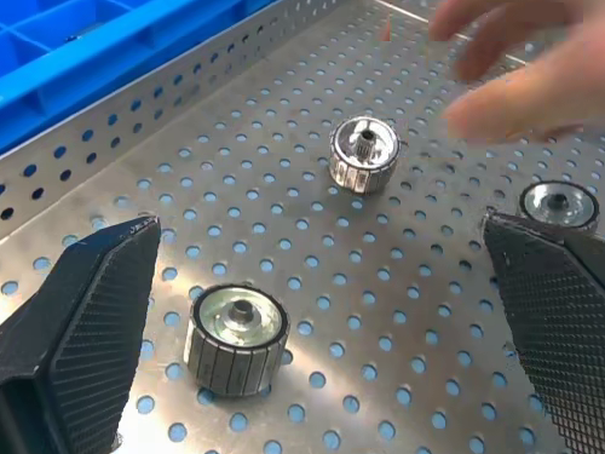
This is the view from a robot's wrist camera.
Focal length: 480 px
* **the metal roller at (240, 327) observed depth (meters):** 0.181
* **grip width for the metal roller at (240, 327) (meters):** 0.037
